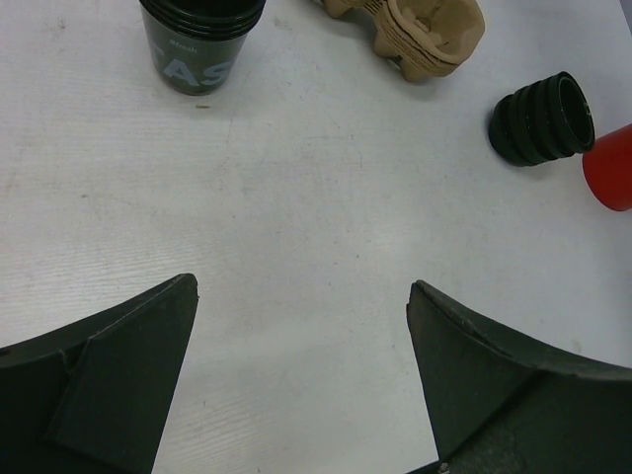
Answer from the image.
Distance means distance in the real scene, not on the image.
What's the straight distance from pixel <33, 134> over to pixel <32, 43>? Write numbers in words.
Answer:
eight centimetres
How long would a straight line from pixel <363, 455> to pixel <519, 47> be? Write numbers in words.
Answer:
fifty-four centimetres
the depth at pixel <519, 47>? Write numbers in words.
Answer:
fifty-two centimetres
